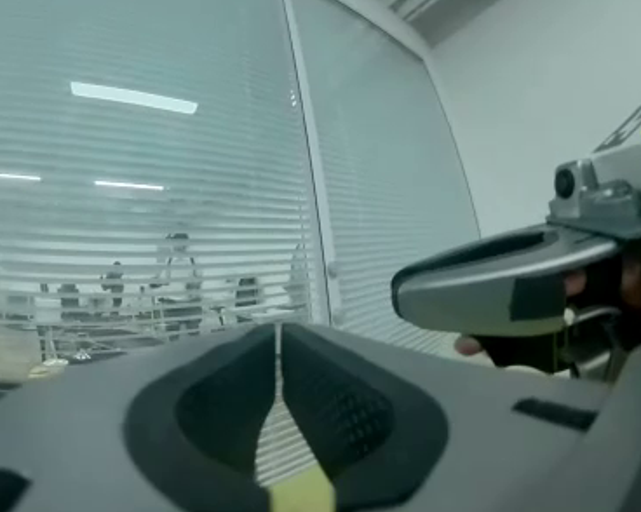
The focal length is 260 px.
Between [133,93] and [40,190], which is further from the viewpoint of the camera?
[133,93]

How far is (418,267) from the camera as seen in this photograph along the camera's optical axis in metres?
0.13

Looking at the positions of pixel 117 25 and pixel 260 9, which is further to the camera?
pixel 260 9

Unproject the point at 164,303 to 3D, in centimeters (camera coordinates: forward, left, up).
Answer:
(39.9, 25.6, -9.0)

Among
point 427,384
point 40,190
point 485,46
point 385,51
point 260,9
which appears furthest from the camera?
point 485,46

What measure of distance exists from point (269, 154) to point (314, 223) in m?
0.19

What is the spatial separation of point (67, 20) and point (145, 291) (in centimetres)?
60.5

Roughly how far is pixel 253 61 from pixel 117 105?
37.1cm

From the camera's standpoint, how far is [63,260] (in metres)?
0.30

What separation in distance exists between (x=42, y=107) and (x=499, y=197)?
1.76 m

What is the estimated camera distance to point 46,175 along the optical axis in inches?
10.64

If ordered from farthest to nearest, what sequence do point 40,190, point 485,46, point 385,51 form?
point 485,46, point 385,51, point 40,190

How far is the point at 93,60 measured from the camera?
0.30 meters

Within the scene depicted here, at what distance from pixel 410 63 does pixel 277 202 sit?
125.8 cm

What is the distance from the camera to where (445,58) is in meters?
1.44

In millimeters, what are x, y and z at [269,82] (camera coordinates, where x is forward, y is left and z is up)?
(563, 121, 439)

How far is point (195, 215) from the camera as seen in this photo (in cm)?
43.9

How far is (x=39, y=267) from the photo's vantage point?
27.1 cm

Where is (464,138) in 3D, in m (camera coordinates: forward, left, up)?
(1.376, -0.866, 0.645)

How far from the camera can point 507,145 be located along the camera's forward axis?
49.14 inches

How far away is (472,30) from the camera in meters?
1.31

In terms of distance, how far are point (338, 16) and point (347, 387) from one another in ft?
4.20
